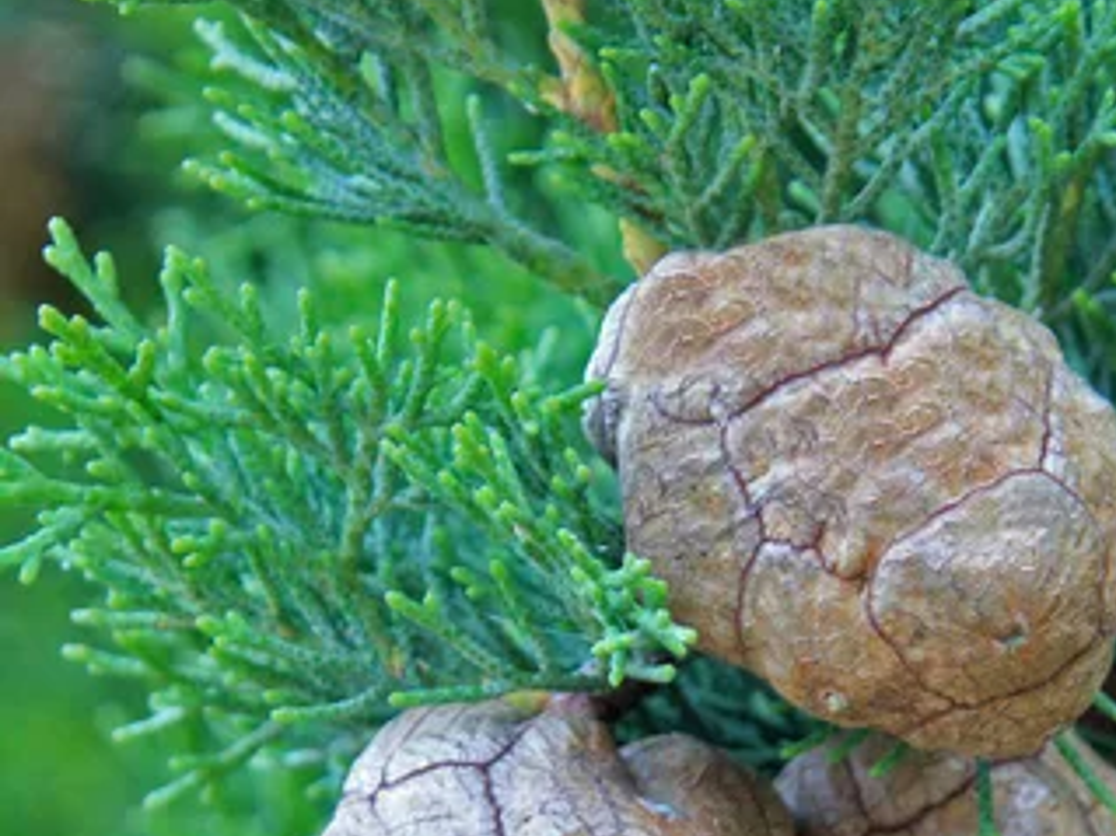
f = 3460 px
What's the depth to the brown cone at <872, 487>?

0.172 m

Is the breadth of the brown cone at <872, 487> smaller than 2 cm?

no

